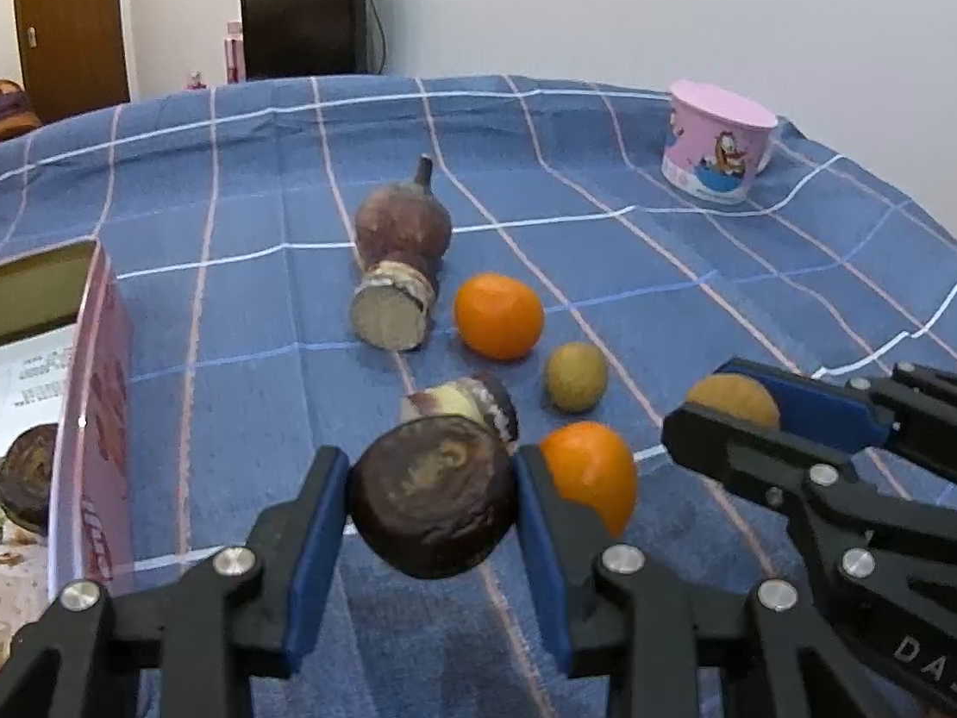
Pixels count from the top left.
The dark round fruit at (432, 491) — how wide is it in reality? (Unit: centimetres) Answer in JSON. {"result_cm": 3.6}
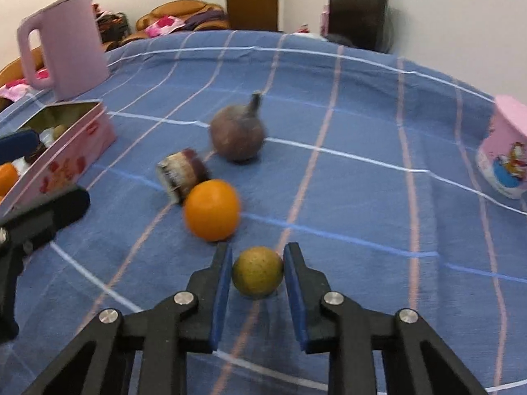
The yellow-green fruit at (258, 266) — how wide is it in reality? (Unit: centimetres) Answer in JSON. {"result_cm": 2.4}
